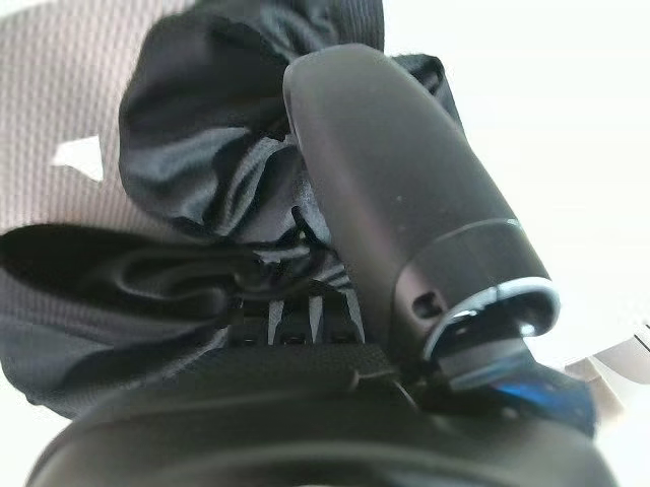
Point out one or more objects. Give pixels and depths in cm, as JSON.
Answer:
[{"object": "gathered black cloth", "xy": [182, 132], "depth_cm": 12.1}]

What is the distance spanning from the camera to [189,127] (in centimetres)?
12.1

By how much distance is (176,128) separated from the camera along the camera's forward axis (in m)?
0.120

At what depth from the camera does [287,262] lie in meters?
0.157
